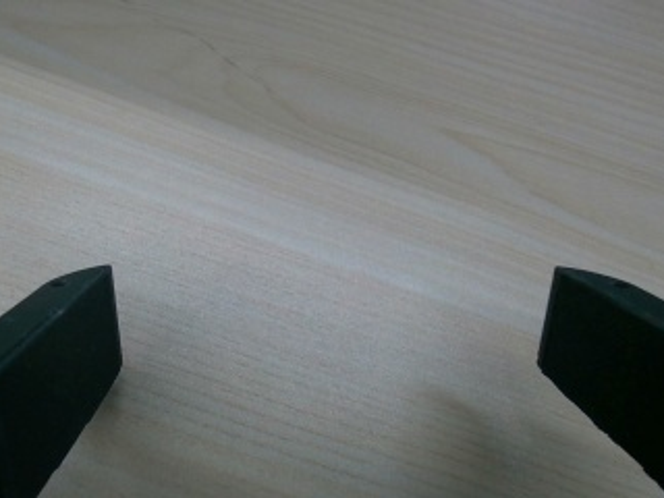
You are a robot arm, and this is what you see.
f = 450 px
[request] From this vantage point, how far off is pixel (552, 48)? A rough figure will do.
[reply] 23 cm
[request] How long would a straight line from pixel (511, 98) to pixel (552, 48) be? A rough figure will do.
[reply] 5 cm
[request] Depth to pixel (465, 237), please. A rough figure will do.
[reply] 16 cm
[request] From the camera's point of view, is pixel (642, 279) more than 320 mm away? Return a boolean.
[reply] false
